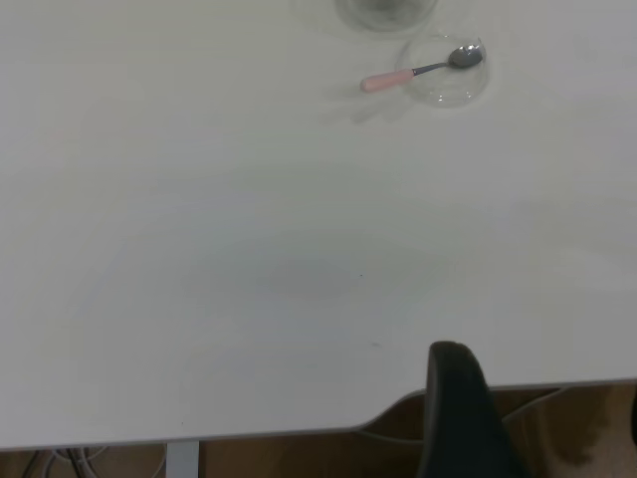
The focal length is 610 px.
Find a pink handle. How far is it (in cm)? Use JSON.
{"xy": [381, 82], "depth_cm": 57.9}
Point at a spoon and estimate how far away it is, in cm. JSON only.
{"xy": [465, 57], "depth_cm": 59.1}
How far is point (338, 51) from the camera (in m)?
0.597
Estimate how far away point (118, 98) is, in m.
0.570
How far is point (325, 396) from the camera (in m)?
0.456
